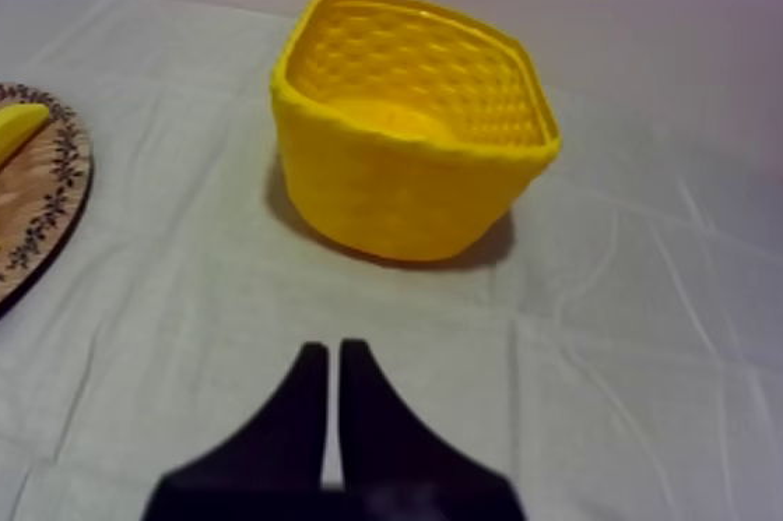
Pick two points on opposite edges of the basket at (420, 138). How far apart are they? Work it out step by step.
Physical size ≈ 15.8 cm
Opposite edges: (271, 86), (535, 174)
Size in the image = √((535 - 271)² + (174 - 86)²) = 278 px
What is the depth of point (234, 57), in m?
0.505
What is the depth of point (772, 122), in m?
0.597
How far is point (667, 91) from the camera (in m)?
0.604
